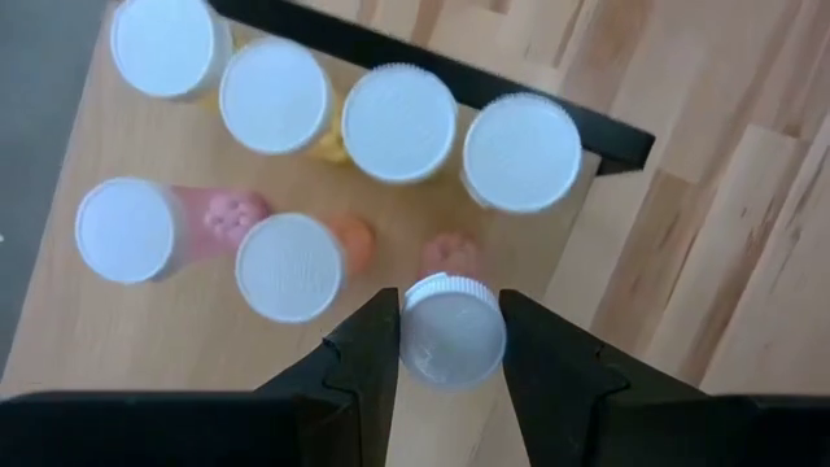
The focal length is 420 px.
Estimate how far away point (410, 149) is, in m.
0.09
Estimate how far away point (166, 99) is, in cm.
9.4
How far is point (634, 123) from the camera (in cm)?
28.1
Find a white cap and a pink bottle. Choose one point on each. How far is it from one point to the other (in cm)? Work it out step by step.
White cap: at (402, 108), depth ≈ 8.8 cm
Pink bottle: at (153, 226), depth ≈ 9.8 cm
Difference in the image plane ≈ 6.4 cm
Depth difference = 9.8 − 8.8 = 1.0 cm
Total distance = √(difference in the image plane² + depth difference²) = √(6.4² + 1.0²) = 6.5 cm
